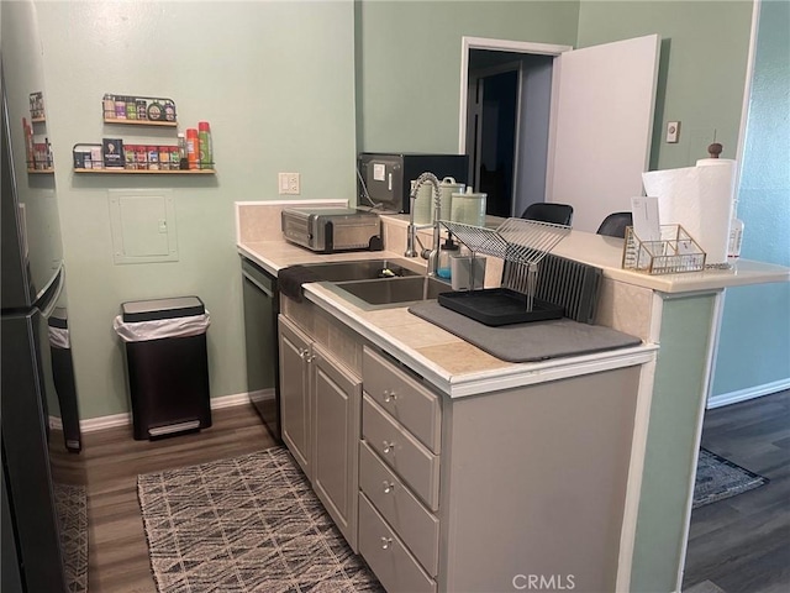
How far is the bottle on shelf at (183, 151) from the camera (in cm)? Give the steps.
Endpoints: (181, 133), (184, 170)
True size ≈ 17.9 cm
Apparent size = √((184 − 181)² + (170 − 133)²) = 37 px
Focal length ≈ 620 px
Distance = focal length × true size ÷ apparent size = 620 × 17.9 ÷ 37 = 299.9 cm
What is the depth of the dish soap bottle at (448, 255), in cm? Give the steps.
Endpoints: (451, 234), (437, 276)
True size ≈ 16.3 cm
Apparent size = √((451 − 437)² + (276 − 234)²) = 44 px
Distance = focal length × true size ÷ apparent size = 620 × 16.3 ÷ 44 = 229.7 cm
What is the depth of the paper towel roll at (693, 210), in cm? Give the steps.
Endpoints: (707, 158), (707, 265)
True size ≈ 28.1 cm
Apparent size = 265 − 158 = 107 px
Distance = focal length × true size ÷ apparent size = 620 × 28.1 ÷ 107 = 162.8 cm
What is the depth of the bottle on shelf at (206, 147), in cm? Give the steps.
Endpoints: (204, 121), (206, 168)
True size ≈ 23.0 cm
Apparent size = √((206 − 204)² + (168 − 121)²) = 47 px
Distance = focal length × true size ÷ apparent size = 620 × 23.0 ÷ 47 = 303.4 cm
